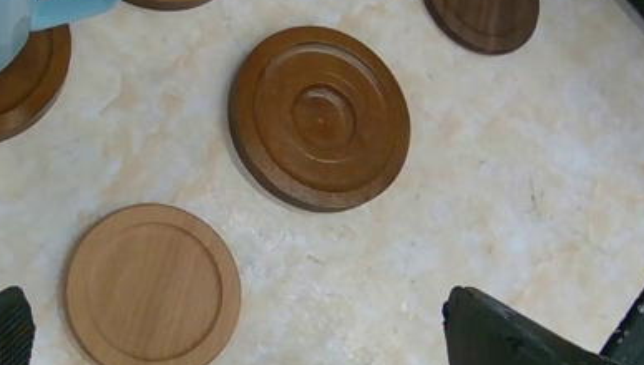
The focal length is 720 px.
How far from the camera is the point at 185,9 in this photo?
0.405 metres

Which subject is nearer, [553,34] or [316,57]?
[316,57]

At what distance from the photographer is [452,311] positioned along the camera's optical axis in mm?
148

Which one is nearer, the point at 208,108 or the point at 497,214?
the point at 208,108

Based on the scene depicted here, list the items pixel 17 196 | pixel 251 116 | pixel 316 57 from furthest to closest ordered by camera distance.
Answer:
1. pixel 316 57
2. pixel 251 116
3. pixel 17 196

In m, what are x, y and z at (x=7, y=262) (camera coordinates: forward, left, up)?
(0.330, 0.152, -0.039)

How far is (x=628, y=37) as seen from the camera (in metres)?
0.548

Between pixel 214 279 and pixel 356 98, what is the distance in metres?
0.138

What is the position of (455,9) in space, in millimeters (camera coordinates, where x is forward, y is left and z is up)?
(480, -84, 111)

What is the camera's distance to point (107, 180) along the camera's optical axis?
0.362 m

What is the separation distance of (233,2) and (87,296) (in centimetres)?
19.1

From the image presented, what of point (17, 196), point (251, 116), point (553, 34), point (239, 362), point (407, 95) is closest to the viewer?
point (17, 196)

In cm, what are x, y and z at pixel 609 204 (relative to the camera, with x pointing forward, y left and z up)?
(49.8, -18.8, -1.5)

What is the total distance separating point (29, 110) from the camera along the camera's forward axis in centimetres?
34.5

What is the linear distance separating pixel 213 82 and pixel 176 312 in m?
0.132

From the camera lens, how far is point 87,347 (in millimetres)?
329

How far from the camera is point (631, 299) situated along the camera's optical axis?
1.587ft

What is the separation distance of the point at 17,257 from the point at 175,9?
163 millimetres

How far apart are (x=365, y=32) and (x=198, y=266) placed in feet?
0.611

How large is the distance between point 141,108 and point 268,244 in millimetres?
100

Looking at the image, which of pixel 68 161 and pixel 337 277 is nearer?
pixel 68 161

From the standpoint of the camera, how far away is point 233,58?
41.1cm

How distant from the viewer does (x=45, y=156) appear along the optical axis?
35.1 cm
